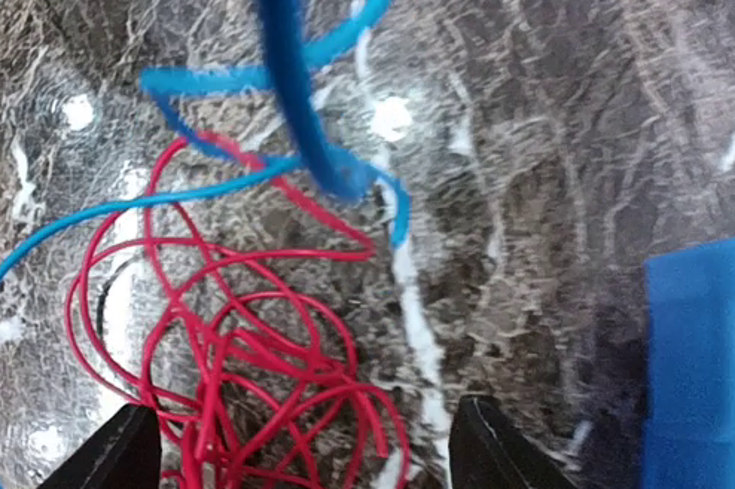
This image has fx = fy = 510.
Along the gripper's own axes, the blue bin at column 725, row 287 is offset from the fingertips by 8 cm right, 3 cm up and 0 cm back.
